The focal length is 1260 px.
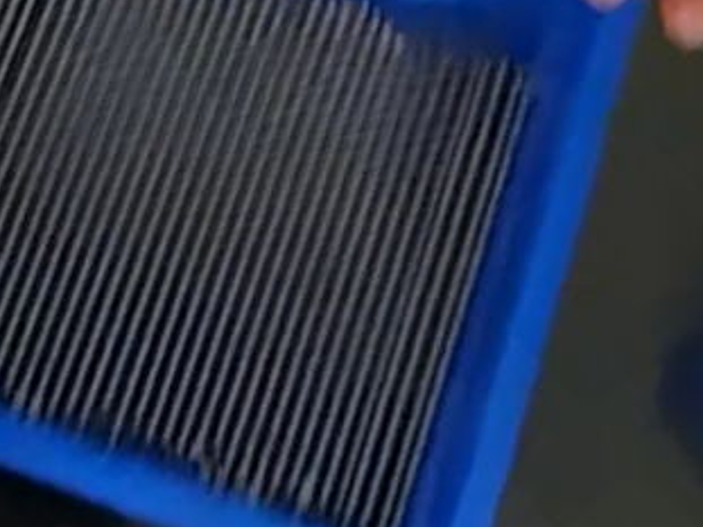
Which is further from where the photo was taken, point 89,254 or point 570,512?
point 570,512

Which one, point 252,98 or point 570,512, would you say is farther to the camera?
point 570,512

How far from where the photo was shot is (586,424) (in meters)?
0.755

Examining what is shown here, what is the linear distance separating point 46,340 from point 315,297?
0.444 feet

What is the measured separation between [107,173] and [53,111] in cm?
4.3

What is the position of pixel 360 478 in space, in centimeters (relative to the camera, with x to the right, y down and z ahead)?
(0.2, 9.9, 60.5)

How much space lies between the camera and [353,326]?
0.634 meters

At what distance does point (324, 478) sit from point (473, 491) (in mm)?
83

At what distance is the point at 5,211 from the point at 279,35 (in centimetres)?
16.8

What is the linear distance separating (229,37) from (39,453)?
0.242 meters

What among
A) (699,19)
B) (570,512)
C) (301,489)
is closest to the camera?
(699,19)

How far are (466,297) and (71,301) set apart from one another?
0.193m

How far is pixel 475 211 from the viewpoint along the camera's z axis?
63.2 cm

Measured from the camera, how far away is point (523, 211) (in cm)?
61.8

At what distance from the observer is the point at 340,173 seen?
64.8 cm

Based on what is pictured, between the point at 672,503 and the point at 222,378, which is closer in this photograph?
the point at 222,378

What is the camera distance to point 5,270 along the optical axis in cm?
62.1

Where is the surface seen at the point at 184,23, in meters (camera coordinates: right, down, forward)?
(-0.087, -0.125, 0.652)

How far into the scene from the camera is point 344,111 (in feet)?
2.136

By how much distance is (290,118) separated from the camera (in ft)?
2.139

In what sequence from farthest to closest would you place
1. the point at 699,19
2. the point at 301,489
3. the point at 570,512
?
the point at 570,512 → the point at 301,489 → the point at 699,19

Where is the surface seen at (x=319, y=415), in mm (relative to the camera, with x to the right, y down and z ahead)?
(-17, 72, 622)

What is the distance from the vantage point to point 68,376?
613 mm
